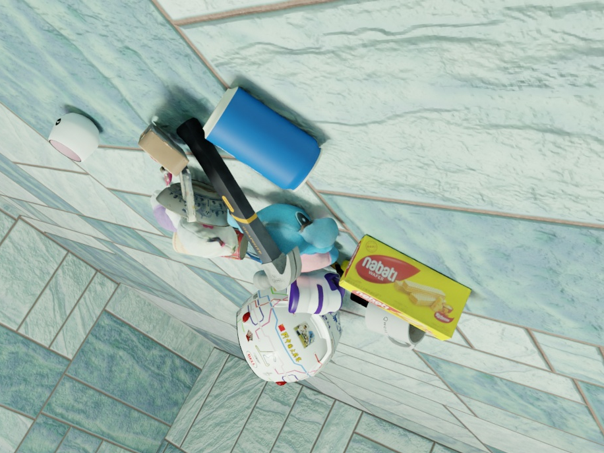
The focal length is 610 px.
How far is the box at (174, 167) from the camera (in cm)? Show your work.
Edge pixels: (140, 135), (196, 220)
Physical span ~ 16.2 cm
Apparent span = sqrt((196 - 140)**2 + (220 - 135)**2) = 102 px
Distance = focal length * physical span / apparent span = 610 * 16.2 / 102 = 96.9 cm
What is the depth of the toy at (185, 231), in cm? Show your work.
Edge pixels: (151, 196), (233, 255)
Physical span ~ 20.6 cm
Apparent span = sqrt((233 - 151)**2 + (255 - 196)**2) = 101 px
Distance = focal length * physical span / apparent span = 610 * 20.6 / 101 = 124.4 cm
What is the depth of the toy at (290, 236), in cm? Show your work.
Edge pixels: (262, 224), (337, 224)
Physical span ~ 13.3 cm
Apparent span = 337 - 262 = 75 px
Distance = focal length * physical span / apparent span = 610 * 13.3 / 75 = 108.2 cm
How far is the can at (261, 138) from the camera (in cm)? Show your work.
Edge pixels: (215, 108), (310, 171)
Physical span ~ 15.0 cm
Apparent span = sqrt((310 - 215)**2 + (171 - 108)**2) = 114 px
Distance = focal length * physical span / apparent span = 610 * 15.0 / 114 = 80.3 cm
